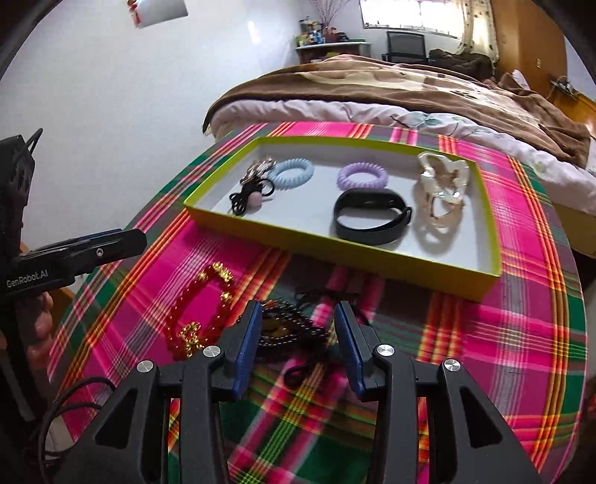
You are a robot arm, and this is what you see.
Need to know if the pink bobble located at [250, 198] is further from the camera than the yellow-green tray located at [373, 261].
yes
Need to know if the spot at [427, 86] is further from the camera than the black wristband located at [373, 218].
yes
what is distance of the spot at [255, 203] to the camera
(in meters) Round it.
I'd say 0.23 meters.
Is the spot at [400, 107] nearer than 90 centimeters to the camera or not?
yes
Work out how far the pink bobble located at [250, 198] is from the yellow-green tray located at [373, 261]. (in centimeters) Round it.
Roughly 14 centimeters in a straight line.
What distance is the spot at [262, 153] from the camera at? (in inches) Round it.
12 inches, roughly.
